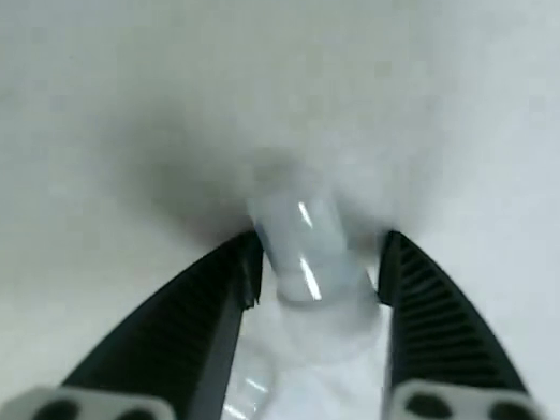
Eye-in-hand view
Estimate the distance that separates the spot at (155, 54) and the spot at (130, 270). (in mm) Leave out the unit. 62
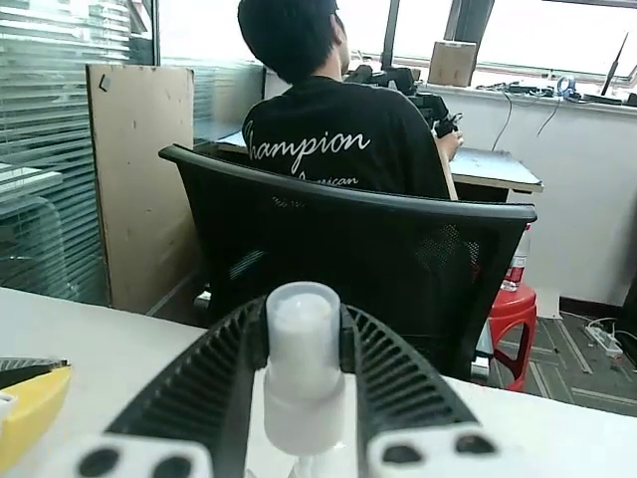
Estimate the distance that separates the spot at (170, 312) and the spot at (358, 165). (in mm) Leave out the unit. 1253
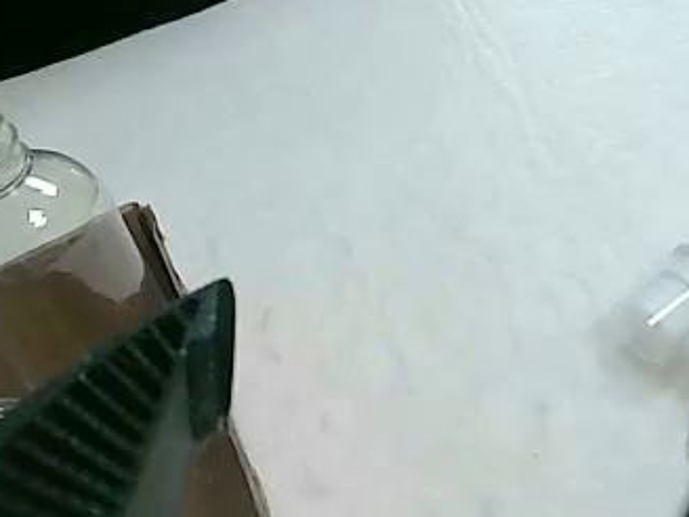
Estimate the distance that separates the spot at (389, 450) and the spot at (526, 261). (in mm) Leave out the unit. 78
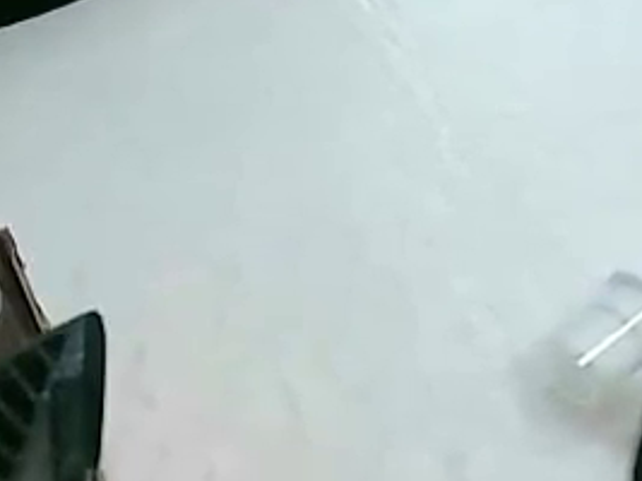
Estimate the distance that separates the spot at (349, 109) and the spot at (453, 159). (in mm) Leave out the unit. 48
